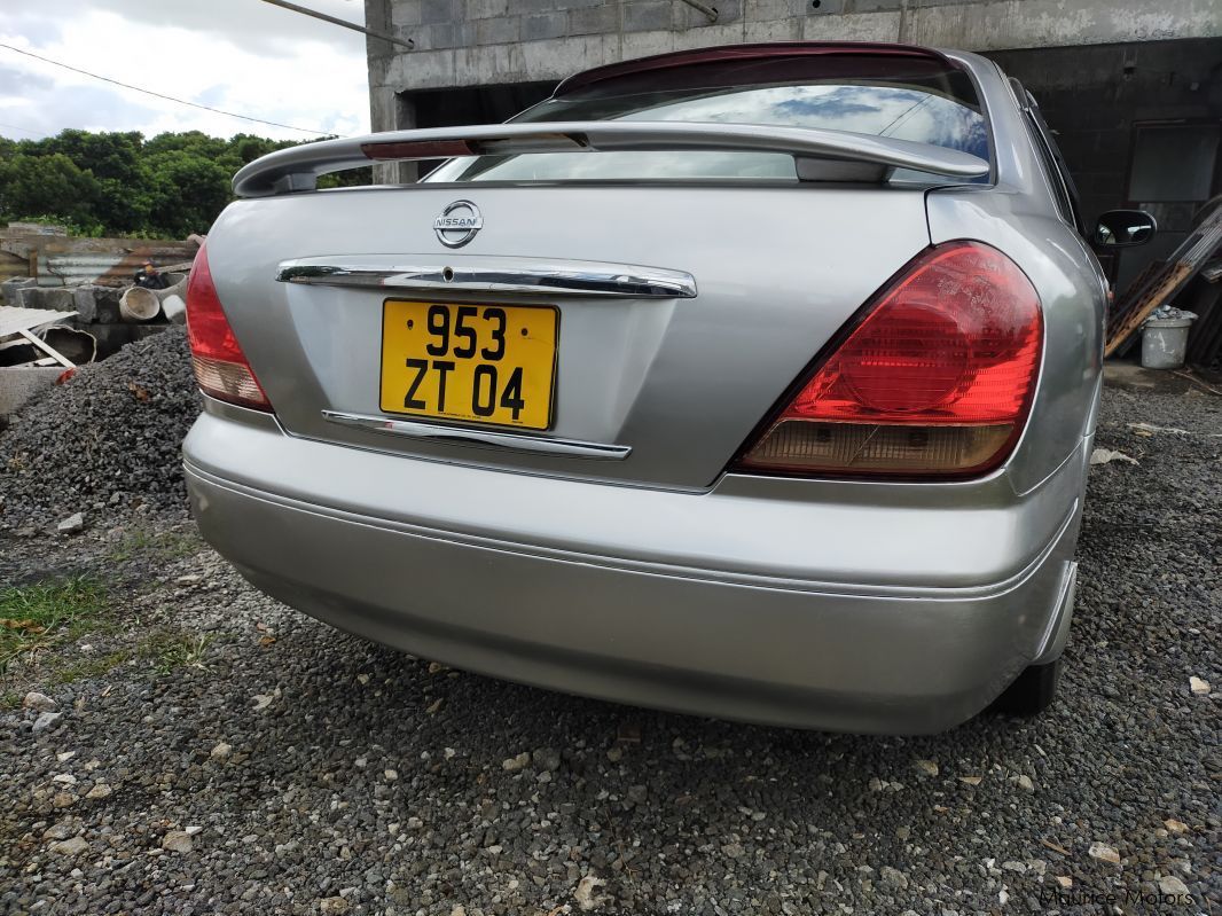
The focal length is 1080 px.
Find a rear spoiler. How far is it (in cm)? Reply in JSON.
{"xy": [588, 139], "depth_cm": 193.0}
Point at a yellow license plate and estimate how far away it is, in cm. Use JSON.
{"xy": [469, 361], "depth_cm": 196.4}
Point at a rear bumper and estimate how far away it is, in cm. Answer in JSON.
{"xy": [662, 577], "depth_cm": 179.2}
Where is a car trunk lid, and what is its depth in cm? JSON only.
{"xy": [610, 291], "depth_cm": 181.7}
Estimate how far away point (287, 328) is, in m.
2.137
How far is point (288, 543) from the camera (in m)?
2.155
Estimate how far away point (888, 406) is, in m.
1.740
